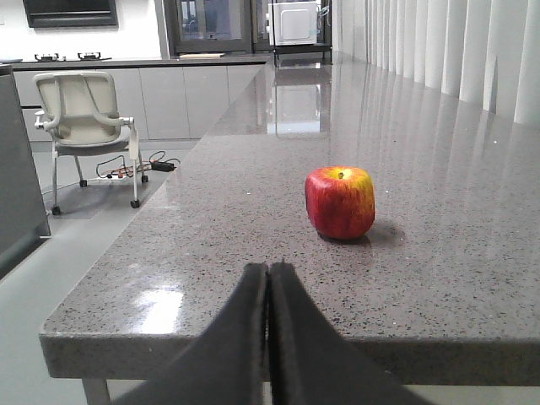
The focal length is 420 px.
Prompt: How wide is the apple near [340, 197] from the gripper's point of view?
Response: 6 cm.

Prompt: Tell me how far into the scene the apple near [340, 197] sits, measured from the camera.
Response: 38 cm.

